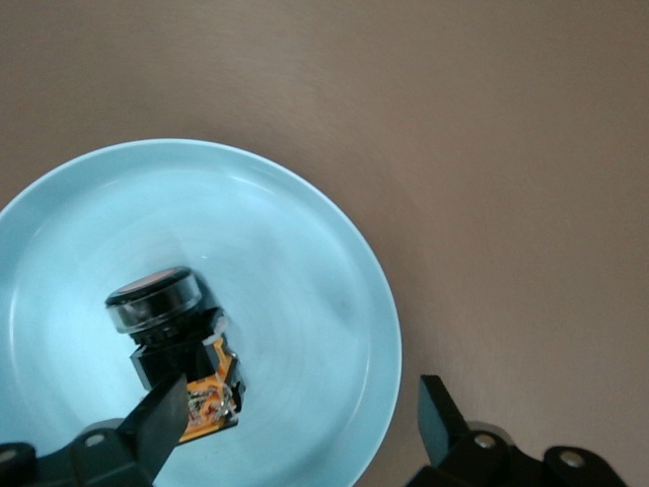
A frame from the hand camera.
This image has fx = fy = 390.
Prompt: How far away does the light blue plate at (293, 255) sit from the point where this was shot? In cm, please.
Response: 17.7 centimeters

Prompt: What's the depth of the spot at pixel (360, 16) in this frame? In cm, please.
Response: 17.1 centimeters

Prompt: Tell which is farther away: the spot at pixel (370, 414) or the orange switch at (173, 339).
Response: The spot at pixel (370, 414)

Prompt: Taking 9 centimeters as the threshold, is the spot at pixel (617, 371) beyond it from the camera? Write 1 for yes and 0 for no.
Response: 1

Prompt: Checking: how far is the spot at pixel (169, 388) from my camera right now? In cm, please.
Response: 13.7 centimeters

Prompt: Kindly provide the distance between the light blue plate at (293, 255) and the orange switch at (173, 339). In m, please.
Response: 0.060 meters

